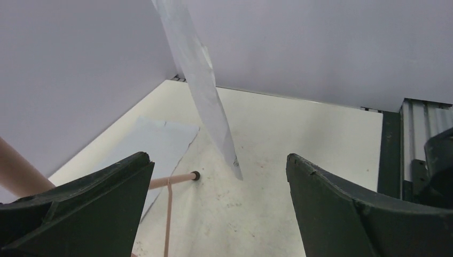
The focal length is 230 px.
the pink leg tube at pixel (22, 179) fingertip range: 5.0 in
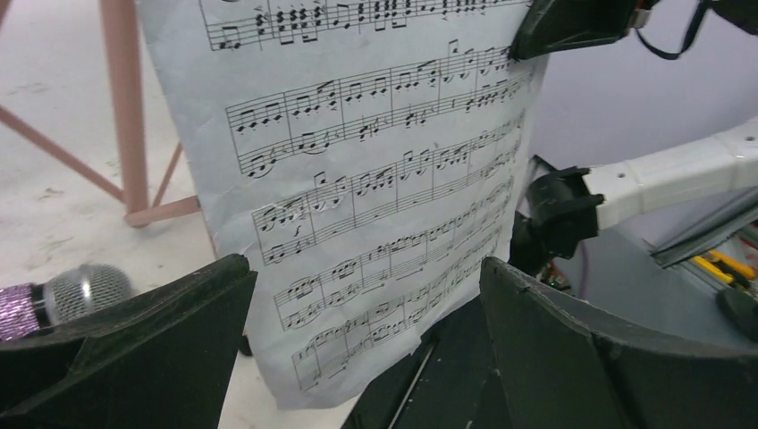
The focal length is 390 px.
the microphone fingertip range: 10.6 in
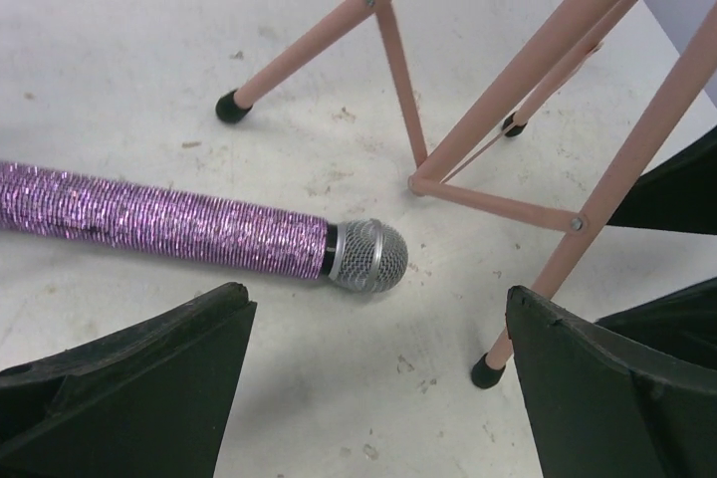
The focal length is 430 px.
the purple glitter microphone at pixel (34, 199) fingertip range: 7.9 in
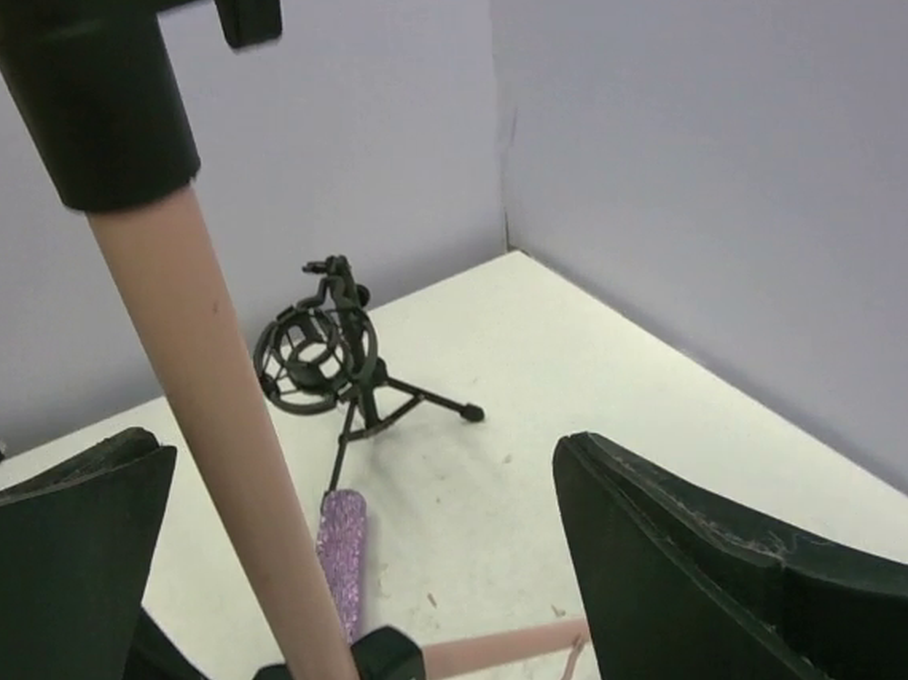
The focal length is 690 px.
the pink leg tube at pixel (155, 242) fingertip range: 2.3 in
